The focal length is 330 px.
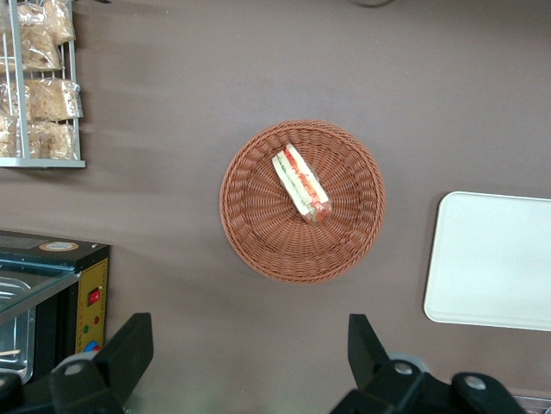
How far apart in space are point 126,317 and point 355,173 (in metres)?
0.543

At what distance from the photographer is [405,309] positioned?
67.8 cm

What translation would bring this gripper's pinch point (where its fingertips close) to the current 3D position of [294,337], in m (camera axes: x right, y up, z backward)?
(0.047, -0.207, -0.524)

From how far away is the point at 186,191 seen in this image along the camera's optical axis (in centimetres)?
64.9

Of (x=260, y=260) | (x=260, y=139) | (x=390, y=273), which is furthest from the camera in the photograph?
(x=390, y=273)

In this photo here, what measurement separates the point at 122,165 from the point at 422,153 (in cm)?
57.6

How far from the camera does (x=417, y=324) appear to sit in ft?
2.237

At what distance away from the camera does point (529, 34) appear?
1.990ft

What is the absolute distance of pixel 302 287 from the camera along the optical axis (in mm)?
673

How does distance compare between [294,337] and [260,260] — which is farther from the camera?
[294,337]

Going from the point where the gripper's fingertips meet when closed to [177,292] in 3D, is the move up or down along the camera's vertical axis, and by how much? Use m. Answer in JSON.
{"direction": "down", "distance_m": 0.112}

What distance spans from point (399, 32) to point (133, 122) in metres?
0.522

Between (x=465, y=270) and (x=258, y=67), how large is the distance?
56.3cm

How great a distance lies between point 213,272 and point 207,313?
3.44 inches

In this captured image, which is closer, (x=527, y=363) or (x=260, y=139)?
(x=260, y=139)

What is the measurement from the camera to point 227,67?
0.617m

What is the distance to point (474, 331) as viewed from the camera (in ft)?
2.242

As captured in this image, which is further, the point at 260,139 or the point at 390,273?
the point at 390,273

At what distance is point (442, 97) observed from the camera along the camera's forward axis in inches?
24.49

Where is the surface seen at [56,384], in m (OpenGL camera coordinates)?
(-0.065, -0.050, -0.097)

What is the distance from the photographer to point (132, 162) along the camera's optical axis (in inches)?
25.26

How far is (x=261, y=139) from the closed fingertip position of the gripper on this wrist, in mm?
454

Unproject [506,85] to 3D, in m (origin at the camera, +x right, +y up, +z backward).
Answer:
(0.426, 0.234, -0.619)

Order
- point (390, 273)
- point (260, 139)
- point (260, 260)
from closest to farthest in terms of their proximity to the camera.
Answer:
point (260, 139), point (260, 260), point (390, 273)

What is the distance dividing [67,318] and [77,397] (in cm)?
56.0

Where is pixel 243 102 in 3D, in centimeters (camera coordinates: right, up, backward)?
(-6.5, 20.5, -62.5)

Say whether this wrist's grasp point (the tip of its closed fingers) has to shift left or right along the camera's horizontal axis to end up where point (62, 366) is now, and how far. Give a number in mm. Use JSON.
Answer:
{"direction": "left", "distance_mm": 56}
